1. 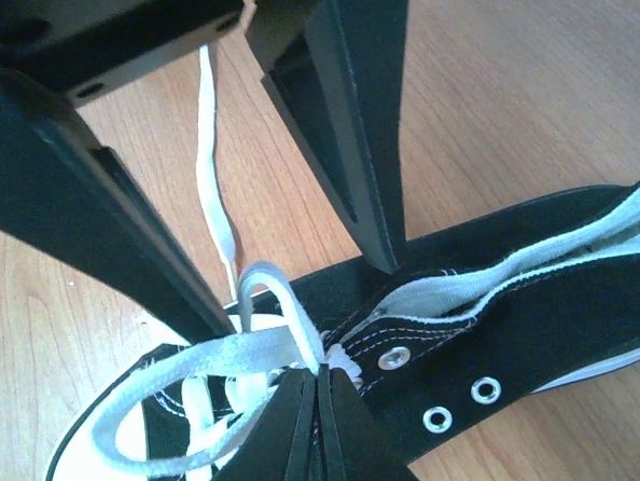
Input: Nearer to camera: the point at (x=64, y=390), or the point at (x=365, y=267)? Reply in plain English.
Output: Of the point at (x=64, y=390) and the point at (x=365, y=267), the camera is closer to the point at (x=365, y=267).
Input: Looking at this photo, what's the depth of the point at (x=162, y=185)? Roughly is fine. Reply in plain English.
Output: The depth of the point at (x=162, y=185) is 10 in.
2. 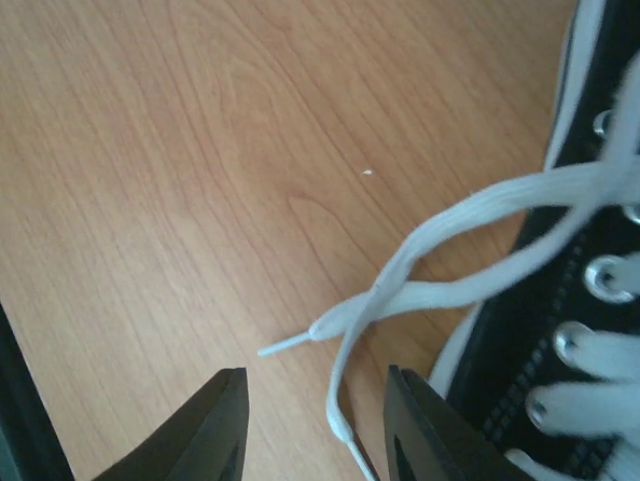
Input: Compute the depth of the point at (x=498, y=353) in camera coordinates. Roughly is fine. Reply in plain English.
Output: From the viewpoint of this photo, the point at (x=498, y=353) is 4 in away.
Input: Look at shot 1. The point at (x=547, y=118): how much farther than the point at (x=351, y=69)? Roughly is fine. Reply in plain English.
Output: Along the viewing axis, the point at (x=547, y=118) lies beyond the point at (x=351, y=69) by 5 in.
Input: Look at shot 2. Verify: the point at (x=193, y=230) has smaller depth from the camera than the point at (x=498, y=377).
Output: no
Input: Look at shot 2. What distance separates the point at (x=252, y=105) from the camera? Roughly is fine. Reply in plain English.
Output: As far as I can tell, the point at (x=252, y=105) is 6 in from the camera.
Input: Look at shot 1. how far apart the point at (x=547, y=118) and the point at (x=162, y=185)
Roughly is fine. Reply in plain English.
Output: In the real scene, the point at (x=547, y=118) and the point at (x=162, y=185) are separated by 8 in, point to point.
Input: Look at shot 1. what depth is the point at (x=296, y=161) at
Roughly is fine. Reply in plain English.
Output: The point at (x=296, y=161) has a depth from the camera of 9 in.
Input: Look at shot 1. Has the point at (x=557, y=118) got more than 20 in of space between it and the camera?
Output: no
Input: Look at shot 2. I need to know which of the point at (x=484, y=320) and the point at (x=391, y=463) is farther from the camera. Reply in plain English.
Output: Of the point at (x=484, y=320) and the point at (x=391, y=463), the one farther from the camera is the point at (x=484, y=320).
